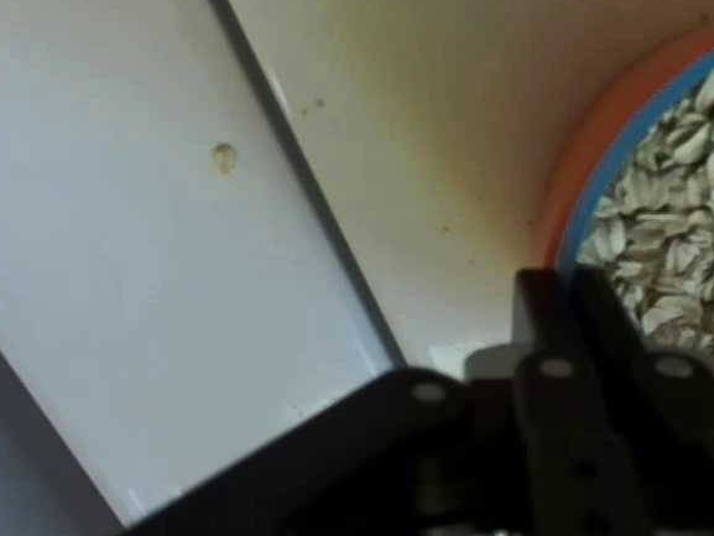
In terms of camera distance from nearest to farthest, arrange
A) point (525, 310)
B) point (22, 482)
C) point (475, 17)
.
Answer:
point (525, 310) < point (475, 17) < point (22, 482)

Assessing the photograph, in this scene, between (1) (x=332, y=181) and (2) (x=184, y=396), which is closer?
(1) (x=332, y=181)

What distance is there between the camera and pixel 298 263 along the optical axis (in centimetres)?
22.1

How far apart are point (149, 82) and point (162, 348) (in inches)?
2.60

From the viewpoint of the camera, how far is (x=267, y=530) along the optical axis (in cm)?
9.5

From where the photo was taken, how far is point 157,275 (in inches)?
8.61

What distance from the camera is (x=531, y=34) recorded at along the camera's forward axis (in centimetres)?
20.0

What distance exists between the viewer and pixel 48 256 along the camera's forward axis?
0.703ft

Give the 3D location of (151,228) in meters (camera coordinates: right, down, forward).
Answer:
(-0.048, -0.009, 0.214)

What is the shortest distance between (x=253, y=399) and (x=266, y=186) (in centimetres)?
5.7

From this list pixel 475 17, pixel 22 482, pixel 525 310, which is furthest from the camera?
pixel 22 482

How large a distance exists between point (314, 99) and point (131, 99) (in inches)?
1.59

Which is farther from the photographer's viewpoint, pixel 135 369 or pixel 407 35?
pixel 135 369

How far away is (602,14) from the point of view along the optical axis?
19.9cm

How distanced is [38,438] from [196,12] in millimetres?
222

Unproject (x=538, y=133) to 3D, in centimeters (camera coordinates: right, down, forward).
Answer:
(4.2, -3.2, 20.9)

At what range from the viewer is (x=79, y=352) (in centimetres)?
22.4

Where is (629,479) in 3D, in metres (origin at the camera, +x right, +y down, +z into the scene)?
(0.029, 0.022, 0.096)

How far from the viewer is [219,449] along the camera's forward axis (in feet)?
0.785

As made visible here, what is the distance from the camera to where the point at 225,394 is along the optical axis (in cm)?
23.3

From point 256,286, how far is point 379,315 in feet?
0.104

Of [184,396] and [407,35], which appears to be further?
[184,396]

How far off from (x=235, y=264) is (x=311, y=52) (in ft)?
0.178
